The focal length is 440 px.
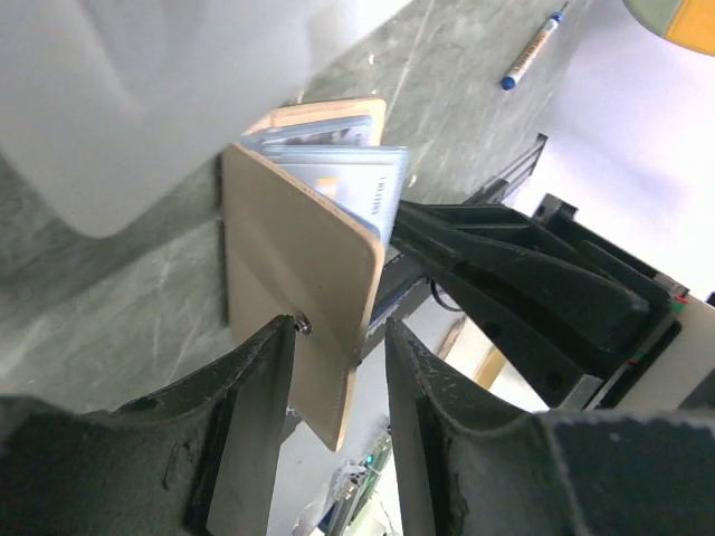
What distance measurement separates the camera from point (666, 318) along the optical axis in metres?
0.159

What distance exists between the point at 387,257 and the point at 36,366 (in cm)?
25.5

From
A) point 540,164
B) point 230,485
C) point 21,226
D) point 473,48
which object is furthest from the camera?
point 540,164

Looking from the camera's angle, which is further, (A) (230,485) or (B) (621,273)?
(B) (621,273)

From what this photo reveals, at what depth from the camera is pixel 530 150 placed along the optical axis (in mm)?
654

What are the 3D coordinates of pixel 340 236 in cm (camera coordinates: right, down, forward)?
(-0.5, -1.0, 12.4)

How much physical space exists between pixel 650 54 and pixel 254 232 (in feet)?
2.192

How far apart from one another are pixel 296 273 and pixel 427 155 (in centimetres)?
20.5

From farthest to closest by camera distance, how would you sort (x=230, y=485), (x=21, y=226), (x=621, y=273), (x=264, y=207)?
(x=621, y=273) > (x=264, y=207) > (x=21, y=226) > (x=230, y=485)

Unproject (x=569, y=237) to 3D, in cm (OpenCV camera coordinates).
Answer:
(10.6, -1.7, 21.6)

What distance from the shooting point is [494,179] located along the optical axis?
54.7cm

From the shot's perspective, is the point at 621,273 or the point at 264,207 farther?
the point at 621,273

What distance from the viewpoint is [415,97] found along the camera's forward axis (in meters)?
0.257

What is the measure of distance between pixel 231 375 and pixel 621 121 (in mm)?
727

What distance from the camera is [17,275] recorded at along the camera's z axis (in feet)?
0.378

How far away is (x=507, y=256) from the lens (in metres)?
0.185

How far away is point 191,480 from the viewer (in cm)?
6.4

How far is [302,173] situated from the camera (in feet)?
0.517

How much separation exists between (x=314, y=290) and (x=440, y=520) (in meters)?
0.087

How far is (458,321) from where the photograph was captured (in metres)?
0.909

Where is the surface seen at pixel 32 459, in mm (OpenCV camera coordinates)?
(-24, 14, 32)

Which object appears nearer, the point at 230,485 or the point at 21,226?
the point at 230,485

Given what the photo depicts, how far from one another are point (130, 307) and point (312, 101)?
0.107 metres
